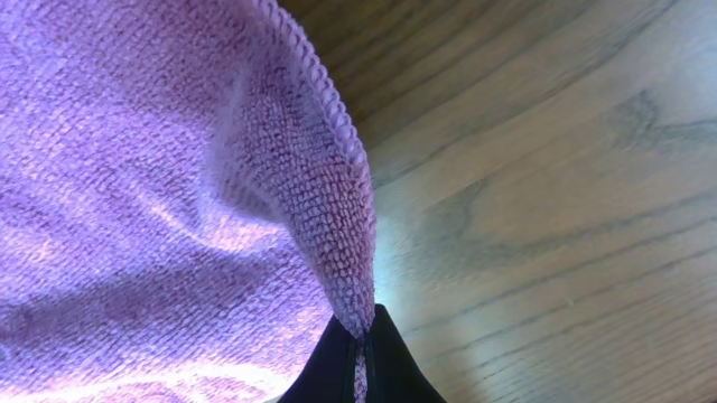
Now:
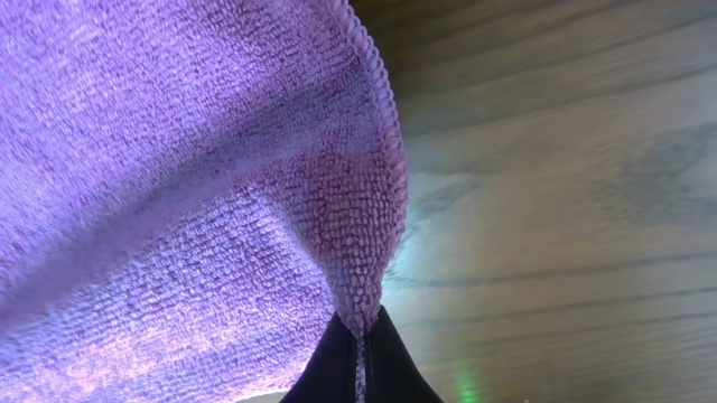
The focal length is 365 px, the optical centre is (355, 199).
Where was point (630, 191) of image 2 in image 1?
[438, 252]
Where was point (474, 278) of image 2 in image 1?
hidden
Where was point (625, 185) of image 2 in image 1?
[431, 248]
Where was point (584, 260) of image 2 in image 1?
[435, 313]
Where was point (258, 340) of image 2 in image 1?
out of view
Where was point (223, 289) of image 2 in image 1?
out of view
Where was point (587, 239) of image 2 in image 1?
[426, 296]
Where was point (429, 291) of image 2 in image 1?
hidden
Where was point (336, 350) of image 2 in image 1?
on the gripper
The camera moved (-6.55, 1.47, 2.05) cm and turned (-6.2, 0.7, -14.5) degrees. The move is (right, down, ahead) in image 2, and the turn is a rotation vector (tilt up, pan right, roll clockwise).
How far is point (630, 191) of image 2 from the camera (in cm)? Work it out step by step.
In image 1: (438, 252)
Lens distortion: small
Without the rotation = (438, 252) rotated by (6.2, -0.7, 14.5) degrees = (422, 231)
Shift in x = 422 - 630 = -208 px
Pixels from centre = 422 - 355 = 67 px
Depth = (focal length * move right - pixels from centre * move ahead) / shift = (365 * (-6.55) - 67 * 2.05) / (-208) = (-2390.75 - 137.35) / (-208) = -2528.1 / (-208) = 12.2 cm
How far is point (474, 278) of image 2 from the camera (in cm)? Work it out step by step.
In image 1: hidden, so can't triangulate
Depth: about 14.2 cm
